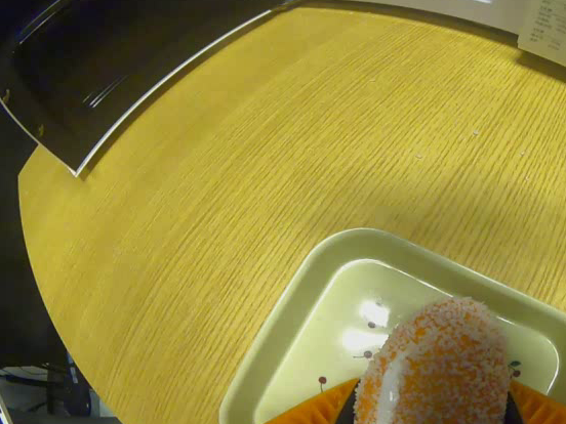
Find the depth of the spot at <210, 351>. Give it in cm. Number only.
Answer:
17.1
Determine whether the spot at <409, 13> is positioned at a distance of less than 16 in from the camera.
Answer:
yes
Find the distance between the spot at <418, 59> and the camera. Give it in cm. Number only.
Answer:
23.3
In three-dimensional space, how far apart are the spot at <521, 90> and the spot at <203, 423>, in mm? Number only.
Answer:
333
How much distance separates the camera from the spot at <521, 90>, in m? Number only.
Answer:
0.185
